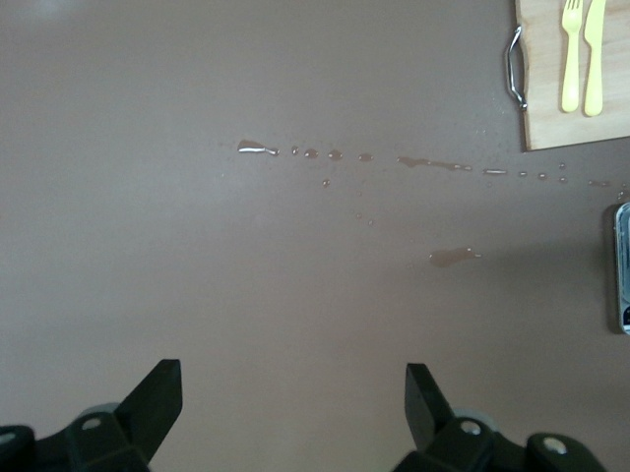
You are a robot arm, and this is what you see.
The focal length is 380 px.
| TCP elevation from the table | 44.3cm. |
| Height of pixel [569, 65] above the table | 1.8cm. |
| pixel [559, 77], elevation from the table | 1.6cm. |
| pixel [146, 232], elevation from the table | 0.0cm. |
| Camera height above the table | 59.6cm. |
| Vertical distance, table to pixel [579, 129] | 1.6cm. |
